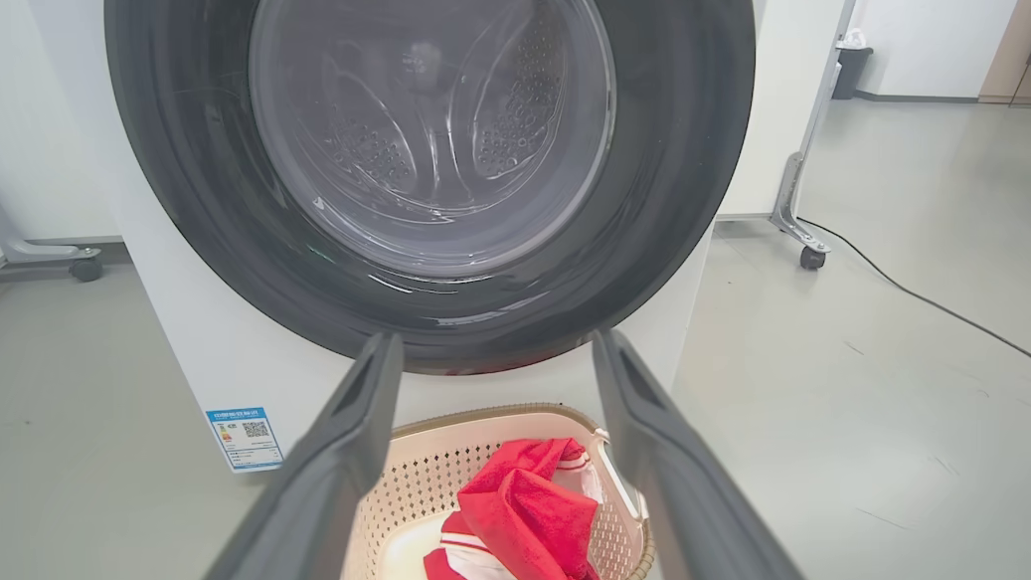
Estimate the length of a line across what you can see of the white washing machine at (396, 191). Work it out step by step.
Physical size ≈ 54.2 cm
Edge pixels: (106, 191), (724, 191)
Apparent size = 724 - 106 = 618 px
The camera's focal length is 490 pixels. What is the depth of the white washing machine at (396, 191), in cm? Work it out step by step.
Distance from the camera = focal length × physical size / apparent size = 490 × 54.2 / 618 = 43.0 cm
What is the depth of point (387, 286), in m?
0.472
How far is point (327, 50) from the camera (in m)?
0.420
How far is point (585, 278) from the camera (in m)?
0.474
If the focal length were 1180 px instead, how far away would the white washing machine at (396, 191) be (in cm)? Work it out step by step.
Distance from the camera = focal length × physical size / apparent size = 1180 × 54.2 / 618 = 103.5 cm
